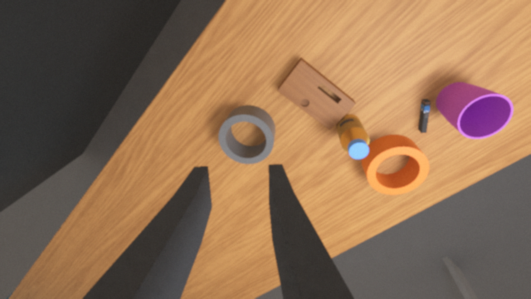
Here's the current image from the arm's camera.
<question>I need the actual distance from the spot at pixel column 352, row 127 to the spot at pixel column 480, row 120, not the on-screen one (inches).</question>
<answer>approx. 8 in</answer>
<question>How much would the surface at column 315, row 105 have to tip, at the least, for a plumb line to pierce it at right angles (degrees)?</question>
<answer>approx. 0°</answer>
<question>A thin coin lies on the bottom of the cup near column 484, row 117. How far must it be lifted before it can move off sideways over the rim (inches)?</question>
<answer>approx. 3 in</answer>
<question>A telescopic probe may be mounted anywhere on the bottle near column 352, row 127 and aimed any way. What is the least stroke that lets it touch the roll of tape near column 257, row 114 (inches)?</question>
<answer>approx. 5 in</answer>
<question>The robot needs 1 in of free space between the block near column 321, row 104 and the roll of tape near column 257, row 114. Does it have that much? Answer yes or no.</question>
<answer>yes</answer>
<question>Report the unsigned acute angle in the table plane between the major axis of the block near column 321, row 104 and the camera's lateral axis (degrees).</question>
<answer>approx. 36°</answer>
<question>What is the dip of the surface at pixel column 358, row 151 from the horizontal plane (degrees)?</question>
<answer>approx. 0°</answer>
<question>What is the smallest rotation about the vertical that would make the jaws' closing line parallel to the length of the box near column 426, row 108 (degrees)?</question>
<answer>approx. 80°</answer>
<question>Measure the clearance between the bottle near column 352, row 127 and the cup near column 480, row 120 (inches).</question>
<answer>approx. 5 in</answer>
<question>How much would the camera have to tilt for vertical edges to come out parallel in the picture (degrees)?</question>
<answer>approx. 60°</answer>
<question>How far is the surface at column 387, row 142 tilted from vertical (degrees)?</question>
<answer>approx. 0°</answer>
